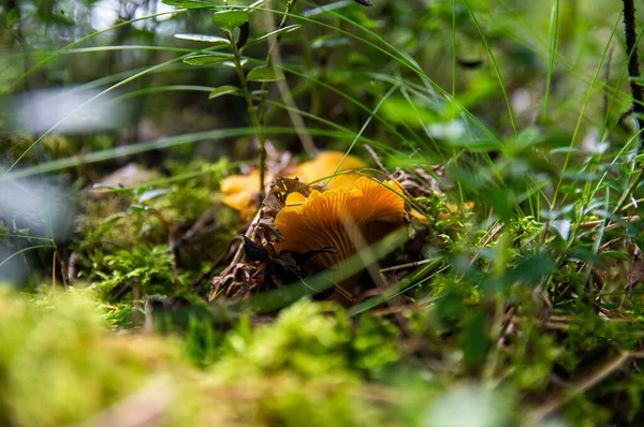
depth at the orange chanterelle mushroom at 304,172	0.283 meters
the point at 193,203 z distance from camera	0.312 meters
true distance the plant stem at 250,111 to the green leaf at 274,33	0.037 meters
